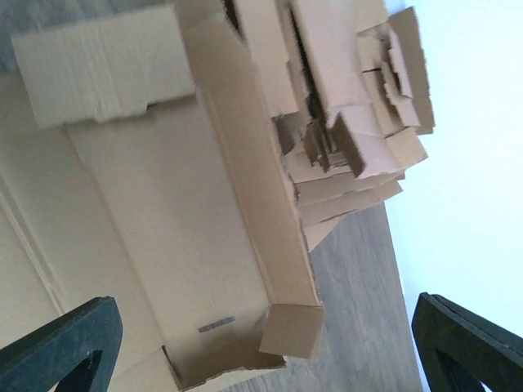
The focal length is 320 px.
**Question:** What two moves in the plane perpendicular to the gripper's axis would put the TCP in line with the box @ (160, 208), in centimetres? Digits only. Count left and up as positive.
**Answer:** 7.8, -3.5

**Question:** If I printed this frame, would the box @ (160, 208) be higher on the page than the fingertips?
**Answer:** yes

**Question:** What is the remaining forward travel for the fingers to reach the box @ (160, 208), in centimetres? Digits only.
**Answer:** 14.0

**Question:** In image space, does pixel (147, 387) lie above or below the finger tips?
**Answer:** below

